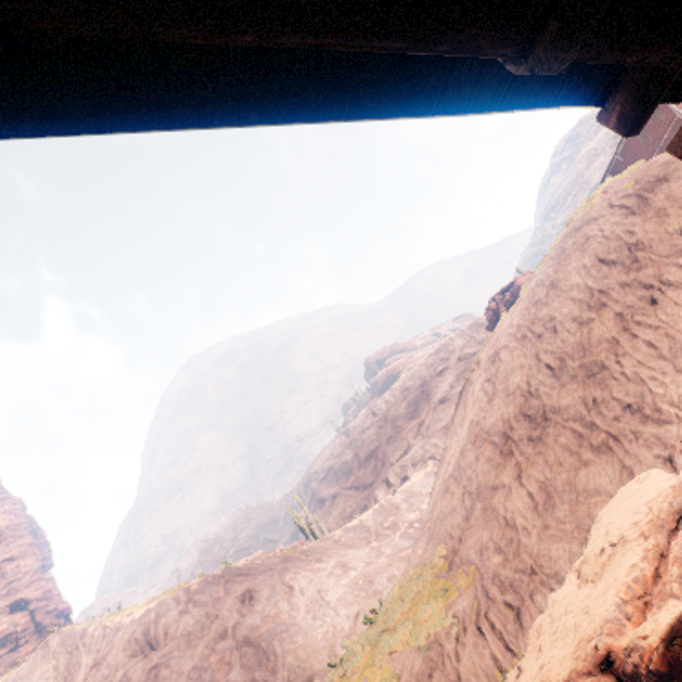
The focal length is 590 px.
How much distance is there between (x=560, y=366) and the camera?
14.8 meters

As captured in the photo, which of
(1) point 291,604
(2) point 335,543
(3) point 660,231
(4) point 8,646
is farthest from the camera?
(4) point 8,646

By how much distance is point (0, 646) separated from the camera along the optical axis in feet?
188

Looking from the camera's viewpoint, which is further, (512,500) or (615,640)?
(512,500)

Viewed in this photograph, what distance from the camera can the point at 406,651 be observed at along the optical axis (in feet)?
41.8

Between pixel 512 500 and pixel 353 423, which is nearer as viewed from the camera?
pixel 512 500

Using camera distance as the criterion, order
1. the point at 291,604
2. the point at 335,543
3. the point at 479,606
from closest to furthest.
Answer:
1. the point at 479,606
2. the point at 291,604
3. the point at 335,543

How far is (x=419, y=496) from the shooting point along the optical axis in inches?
1716

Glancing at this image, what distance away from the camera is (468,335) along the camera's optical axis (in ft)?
194

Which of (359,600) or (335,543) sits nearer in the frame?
(359,600)

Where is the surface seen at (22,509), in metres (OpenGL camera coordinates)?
(-33.26, -17.97, -67.34)

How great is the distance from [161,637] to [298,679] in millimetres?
7802

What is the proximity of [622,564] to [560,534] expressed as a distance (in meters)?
7.55

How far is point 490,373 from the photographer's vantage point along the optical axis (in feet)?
60.1

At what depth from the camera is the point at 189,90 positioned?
1099mm

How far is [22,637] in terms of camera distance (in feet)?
193

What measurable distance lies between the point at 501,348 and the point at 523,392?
2.67 metres

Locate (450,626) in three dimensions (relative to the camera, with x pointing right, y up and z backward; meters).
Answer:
(2.42, -6.12, -12.38)

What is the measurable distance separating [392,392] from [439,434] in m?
10.5

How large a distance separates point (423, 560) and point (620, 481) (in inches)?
299

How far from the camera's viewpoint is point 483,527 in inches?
558

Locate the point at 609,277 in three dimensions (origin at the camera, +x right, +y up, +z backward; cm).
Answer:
(697, 164, -1430)

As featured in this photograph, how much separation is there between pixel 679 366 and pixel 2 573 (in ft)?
218
